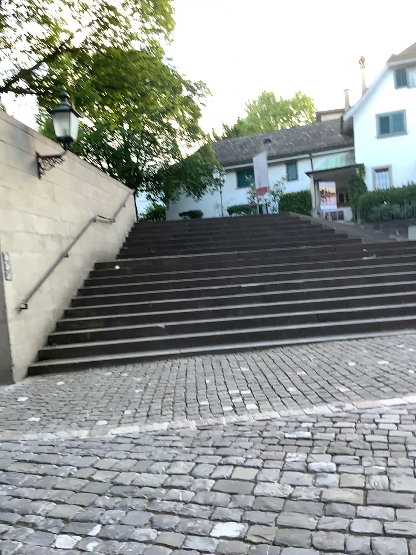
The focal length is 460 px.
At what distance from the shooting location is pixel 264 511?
2.36m

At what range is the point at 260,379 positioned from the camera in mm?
4781

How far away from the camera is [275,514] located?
2.33 meters

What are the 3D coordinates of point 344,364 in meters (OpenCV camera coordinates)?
(1.48, 1.00, 4.98)

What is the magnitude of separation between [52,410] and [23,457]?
1.07m

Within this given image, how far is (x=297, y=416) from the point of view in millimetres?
3699

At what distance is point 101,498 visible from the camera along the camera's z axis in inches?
104

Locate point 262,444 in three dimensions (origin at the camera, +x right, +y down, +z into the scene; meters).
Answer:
(0.38, 1.20, 3.20)

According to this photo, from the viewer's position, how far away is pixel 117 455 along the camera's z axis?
10.6 ft

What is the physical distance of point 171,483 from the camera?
2754 mm

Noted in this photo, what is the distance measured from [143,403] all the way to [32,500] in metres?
1.74

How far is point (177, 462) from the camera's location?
305 centimetres

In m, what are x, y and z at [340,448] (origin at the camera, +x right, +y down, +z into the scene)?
(0.87, 1.16, 3.02)

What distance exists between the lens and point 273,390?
174 inches
